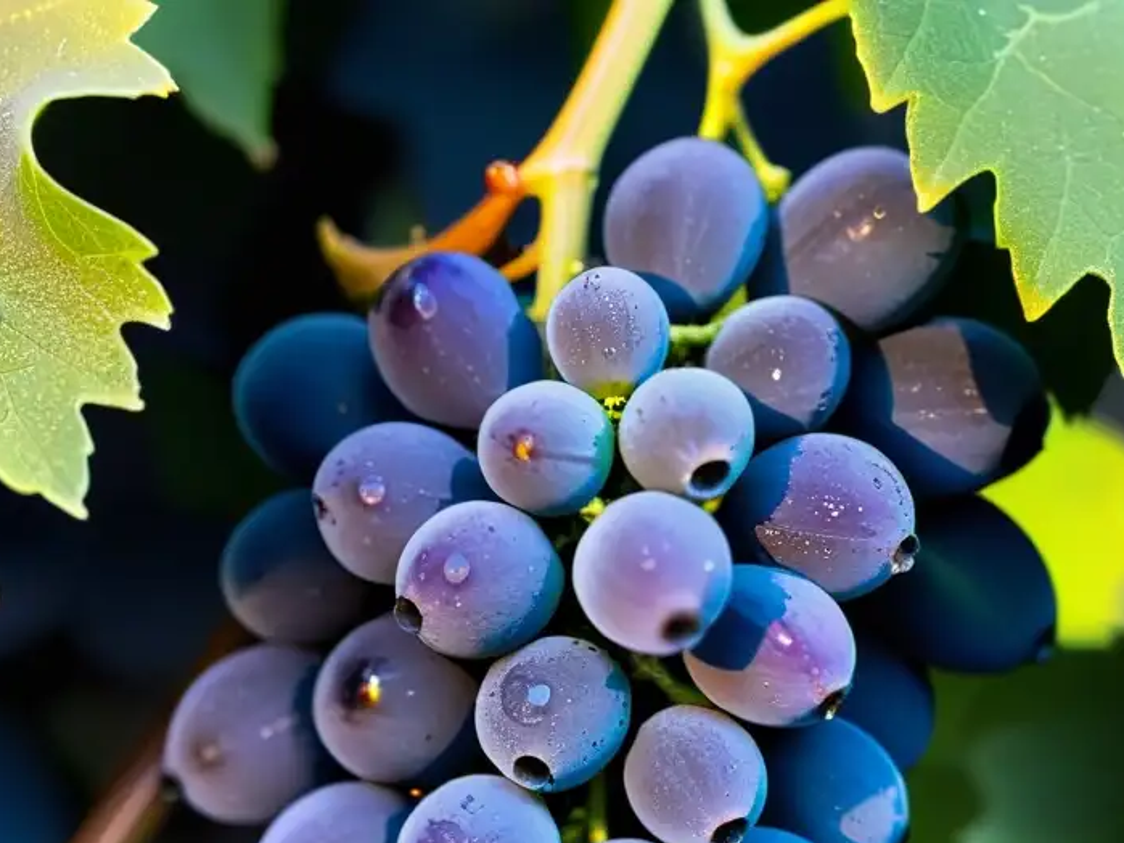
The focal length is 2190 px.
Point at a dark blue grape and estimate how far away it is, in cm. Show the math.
Location: (949, 406)
Edge pixels: (848, 391), (1047, 420)
Span in the image = √((1047 − 848)² + (420 − 391)²) = 201 px
Actual span ≈ 2.0 cm
Depth = focal length × actual span ÷ span in the image = 2190 × 2.0 ÷ 201 = 21.8 cm
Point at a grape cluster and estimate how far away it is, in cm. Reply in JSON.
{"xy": [611, 641], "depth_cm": 20.4}
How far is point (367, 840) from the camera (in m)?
0.212
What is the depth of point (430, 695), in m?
0.209
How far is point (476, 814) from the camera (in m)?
0.200
